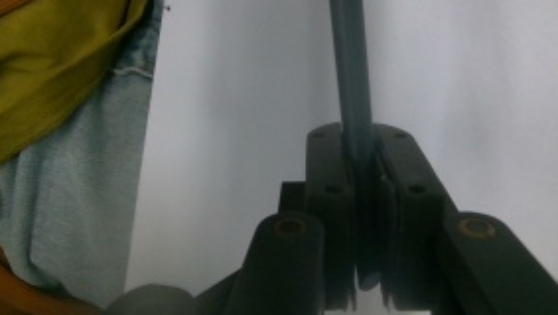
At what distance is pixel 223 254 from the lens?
16.9 cm

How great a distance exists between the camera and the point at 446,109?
0.464 feet

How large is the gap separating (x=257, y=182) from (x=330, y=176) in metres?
0.08

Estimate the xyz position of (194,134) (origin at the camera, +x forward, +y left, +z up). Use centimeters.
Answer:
(16.9, 3.2, 0.9)

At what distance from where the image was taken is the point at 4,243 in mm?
263

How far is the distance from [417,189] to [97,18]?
0.22 metres

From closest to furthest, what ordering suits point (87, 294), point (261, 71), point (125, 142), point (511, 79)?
1. point (511, 79)
2. point (261, 71)
3. point (125, 142)
4. point (87, 294)

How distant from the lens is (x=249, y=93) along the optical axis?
0.16 metres

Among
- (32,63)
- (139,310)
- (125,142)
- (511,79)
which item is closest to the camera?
(139,310)

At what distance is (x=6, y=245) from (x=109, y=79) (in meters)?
0.11

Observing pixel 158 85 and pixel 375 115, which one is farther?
pixel 158 85

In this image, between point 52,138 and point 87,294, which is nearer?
point 52,138

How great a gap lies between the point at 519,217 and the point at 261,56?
4.20 inches

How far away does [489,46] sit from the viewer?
13.6 centimetres

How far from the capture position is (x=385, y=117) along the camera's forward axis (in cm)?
14.8

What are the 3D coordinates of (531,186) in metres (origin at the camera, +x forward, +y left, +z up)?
(0.135, -0.084, -0.010)

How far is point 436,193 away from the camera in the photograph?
7.4 centimetres

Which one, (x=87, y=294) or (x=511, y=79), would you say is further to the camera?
(x=87, y=294)

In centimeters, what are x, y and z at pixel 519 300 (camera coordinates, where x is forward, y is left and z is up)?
(5.3, -3.1, -1.8)

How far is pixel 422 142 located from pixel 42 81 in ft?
0.61

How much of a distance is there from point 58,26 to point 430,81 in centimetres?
19.2

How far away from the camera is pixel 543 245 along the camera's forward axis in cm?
13.5

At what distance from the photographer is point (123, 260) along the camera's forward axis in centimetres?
24.8
